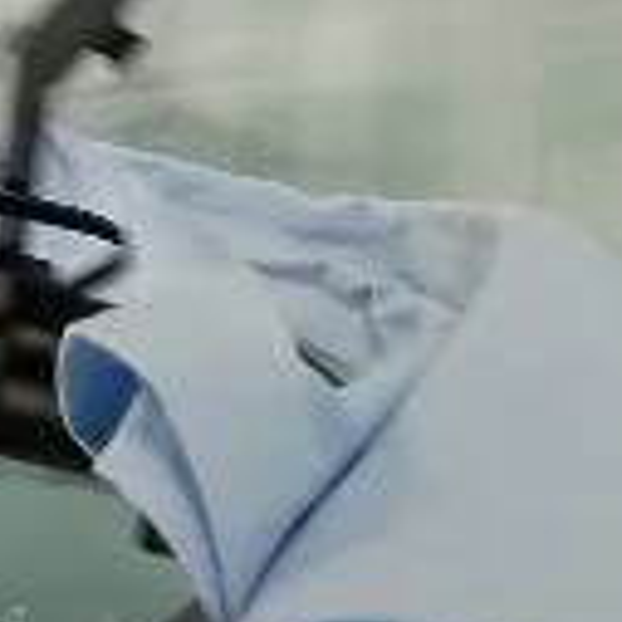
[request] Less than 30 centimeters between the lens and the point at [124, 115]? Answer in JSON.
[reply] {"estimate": false}
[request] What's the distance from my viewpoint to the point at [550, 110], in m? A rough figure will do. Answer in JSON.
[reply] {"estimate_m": 0.50}
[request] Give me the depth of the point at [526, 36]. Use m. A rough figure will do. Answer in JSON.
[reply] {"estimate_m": 0.51}
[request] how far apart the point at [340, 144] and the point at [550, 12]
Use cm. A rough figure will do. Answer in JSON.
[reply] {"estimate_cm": 11}
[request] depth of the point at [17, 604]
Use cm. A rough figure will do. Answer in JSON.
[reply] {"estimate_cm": 59}
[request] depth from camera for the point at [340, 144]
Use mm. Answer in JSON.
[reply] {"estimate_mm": 546}
